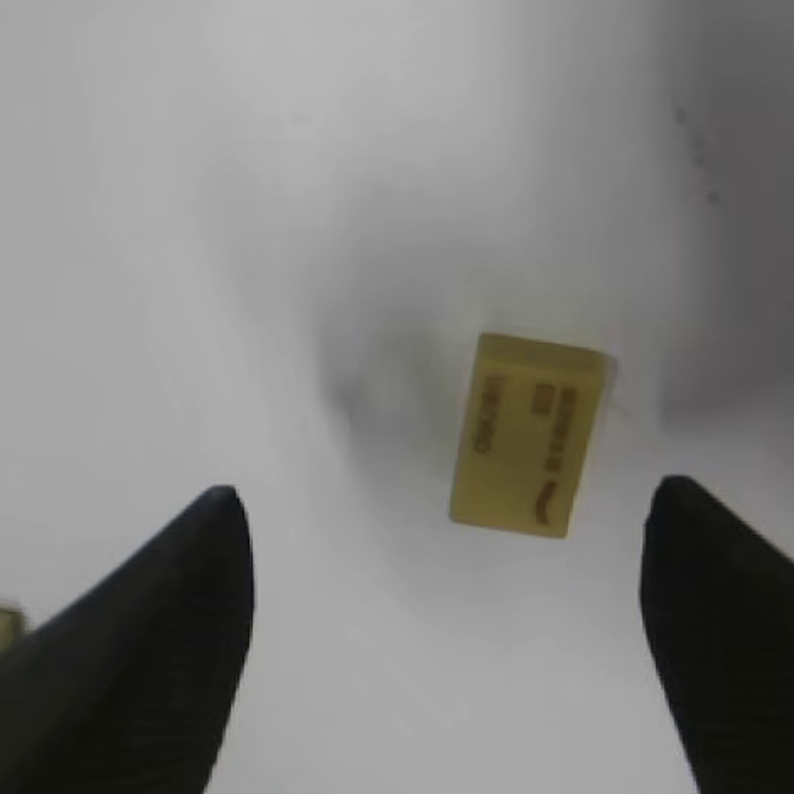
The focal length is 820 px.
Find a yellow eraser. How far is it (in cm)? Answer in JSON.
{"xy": [535, 391], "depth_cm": 13.0}
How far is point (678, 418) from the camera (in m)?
0.142
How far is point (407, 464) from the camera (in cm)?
14.8
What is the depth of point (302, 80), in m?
0.123
